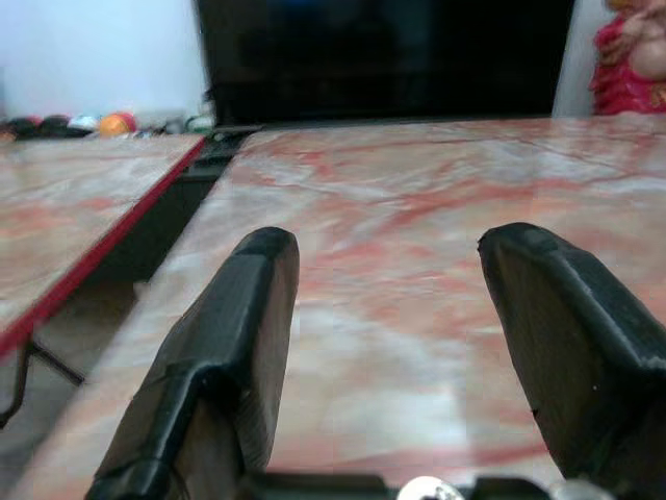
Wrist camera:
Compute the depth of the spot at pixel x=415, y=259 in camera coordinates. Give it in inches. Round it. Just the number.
15

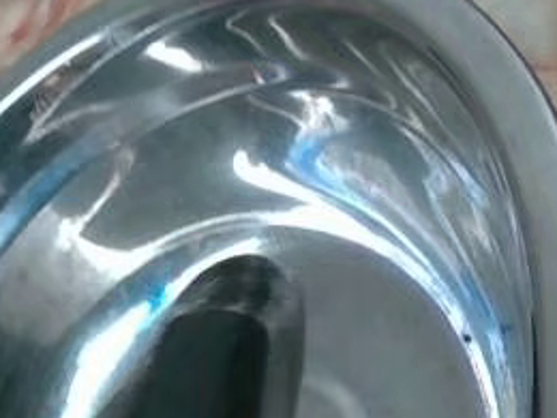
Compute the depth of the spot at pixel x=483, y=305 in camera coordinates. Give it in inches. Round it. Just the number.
5

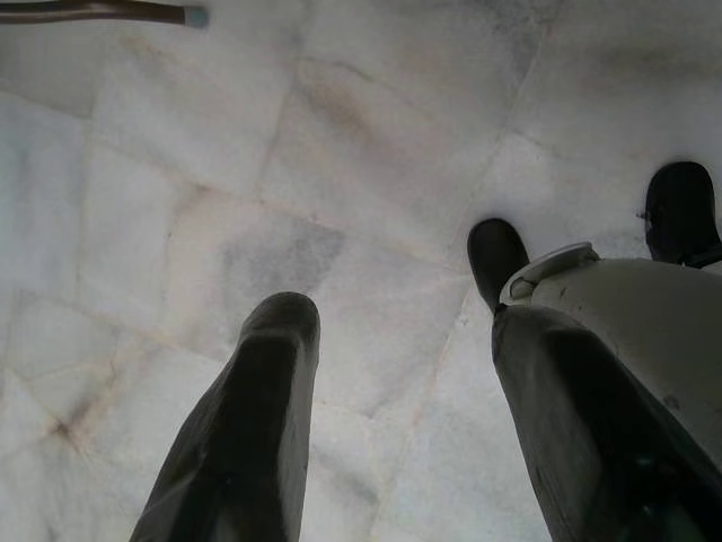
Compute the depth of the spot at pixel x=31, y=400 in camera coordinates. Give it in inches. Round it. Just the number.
32

